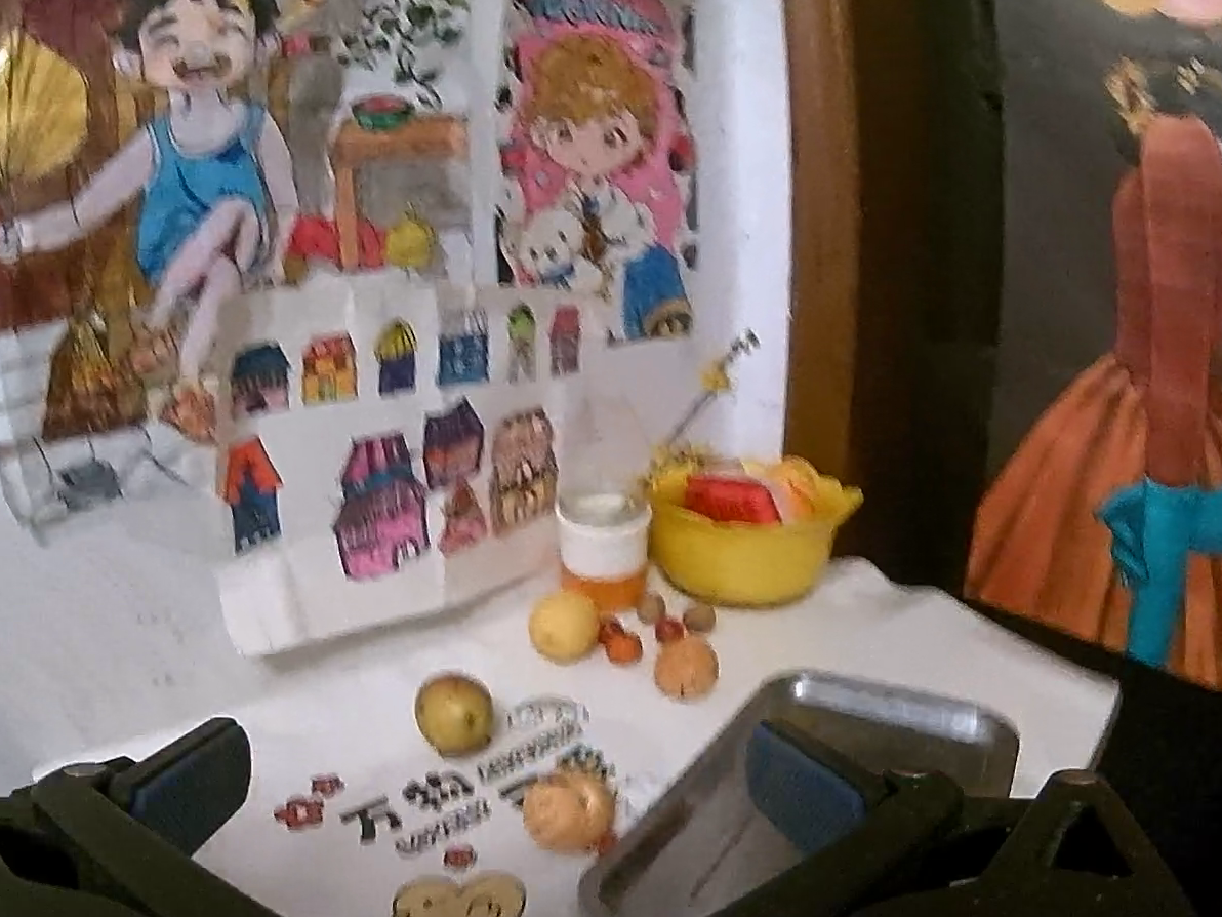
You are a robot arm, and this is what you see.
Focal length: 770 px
Query: In the wrist camera image, does the brownish round fruit at [569, 811] need to be moved right or left to be at the metal tray at [880, 738]?
Result: Right
Query: Horizontally in the image, is the greenish-yellow fruit at [454, 712] on the left or the right of the metal tray at [880, 738]?
Result: Left
Query: The metal tray at [880, 738] stays where it is. Does the yellow fruit at [562, 625] need to be moved left or right to reach it?
Result: Right
Query: Which way, left or right, should the white-lidded jar be dragged across the image to reach the metal tray at [880, 738]?
Result: Right
